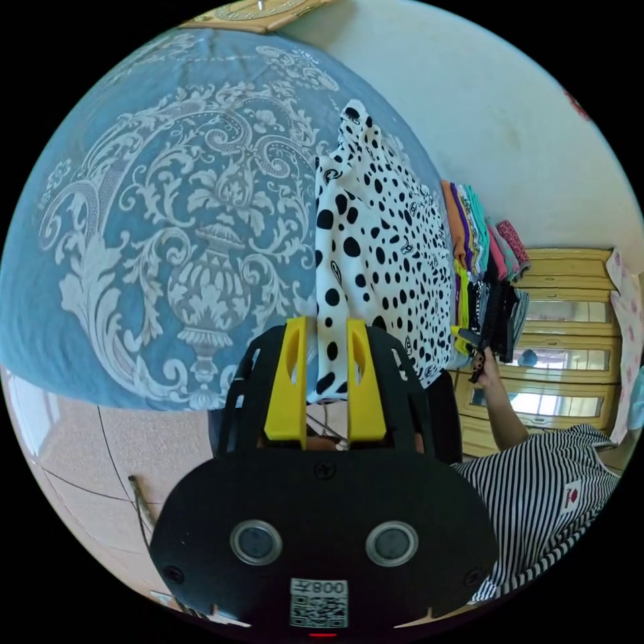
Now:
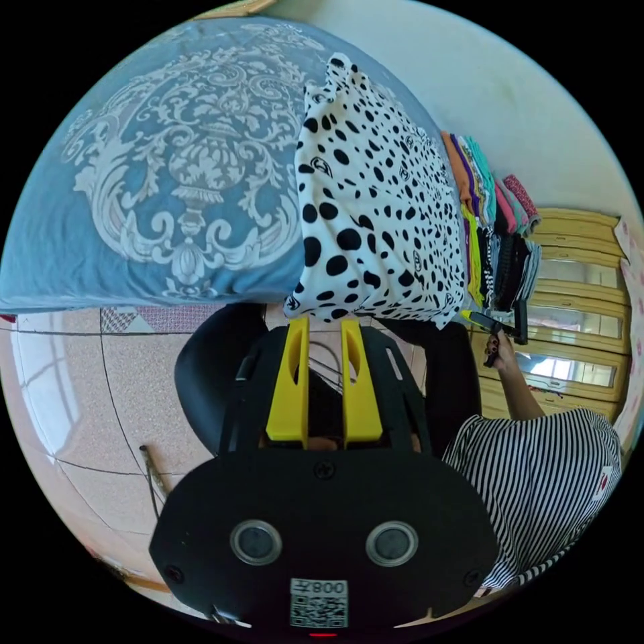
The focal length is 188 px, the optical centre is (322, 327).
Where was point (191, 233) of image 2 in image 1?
[205, 380]
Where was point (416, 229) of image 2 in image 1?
[409, 311]
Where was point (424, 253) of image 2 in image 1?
[415, 334]
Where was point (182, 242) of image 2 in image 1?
[198, 388]
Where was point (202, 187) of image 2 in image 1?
[209, 328]
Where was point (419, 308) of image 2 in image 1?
hidden
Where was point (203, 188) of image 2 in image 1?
[210, 330]
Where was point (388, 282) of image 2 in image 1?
hidden
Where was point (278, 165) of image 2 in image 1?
[284, 285]
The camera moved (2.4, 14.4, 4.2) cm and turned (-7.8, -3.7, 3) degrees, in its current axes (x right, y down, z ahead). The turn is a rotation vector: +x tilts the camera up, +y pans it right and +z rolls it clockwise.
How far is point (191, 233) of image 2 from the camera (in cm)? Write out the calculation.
Same point in image 1: (205, 380)
Lens distortion: too large to triangulate
Depth by eye ≈ 16.1 cm
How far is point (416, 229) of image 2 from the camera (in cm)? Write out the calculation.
Same point in image 1: (409, 311)
Lens distortion: too large to triangulate
Depth by eye ≈ 44.0 cm
